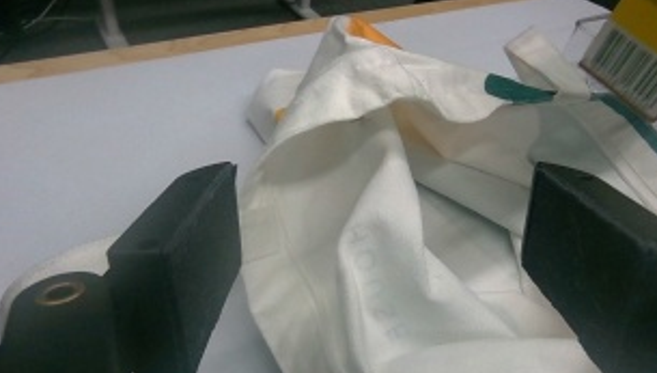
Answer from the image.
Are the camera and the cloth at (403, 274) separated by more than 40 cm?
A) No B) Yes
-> A
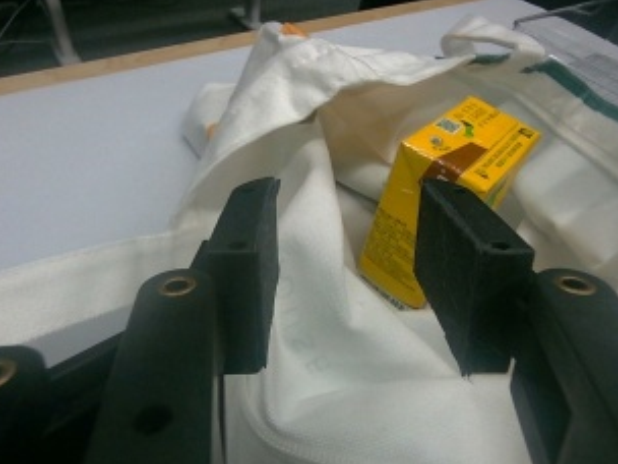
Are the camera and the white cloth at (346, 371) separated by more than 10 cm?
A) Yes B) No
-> A
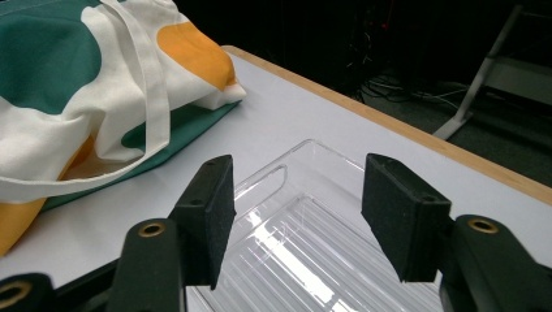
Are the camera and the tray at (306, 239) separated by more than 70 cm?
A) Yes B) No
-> B
